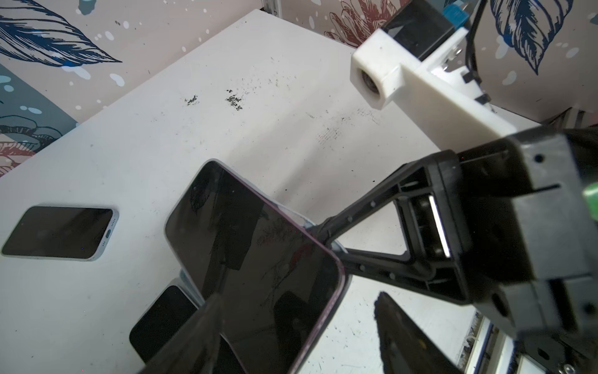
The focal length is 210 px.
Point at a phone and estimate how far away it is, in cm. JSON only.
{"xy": [54, 231], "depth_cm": 31.1}
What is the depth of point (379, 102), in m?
0.136
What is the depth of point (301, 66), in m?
0.474
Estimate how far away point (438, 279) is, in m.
0.100
